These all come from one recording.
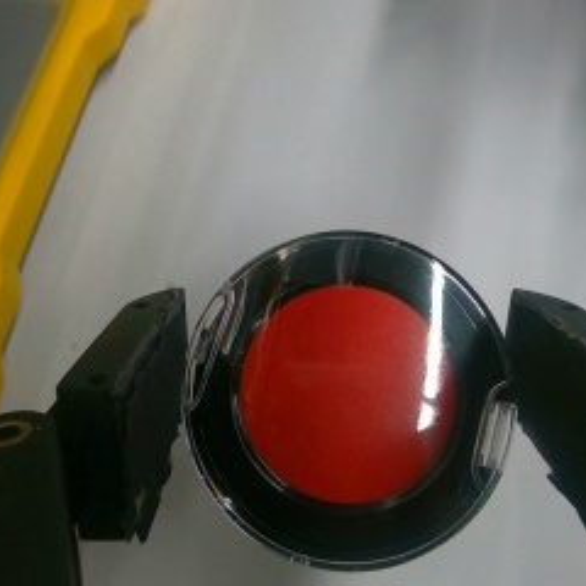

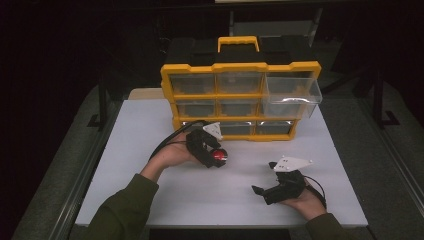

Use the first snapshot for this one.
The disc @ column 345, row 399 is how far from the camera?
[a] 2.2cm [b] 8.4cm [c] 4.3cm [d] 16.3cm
b
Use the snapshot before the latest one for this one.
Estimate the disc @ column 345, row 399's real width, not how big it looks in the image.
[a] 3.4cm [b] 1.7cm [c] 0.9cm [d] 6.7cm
a
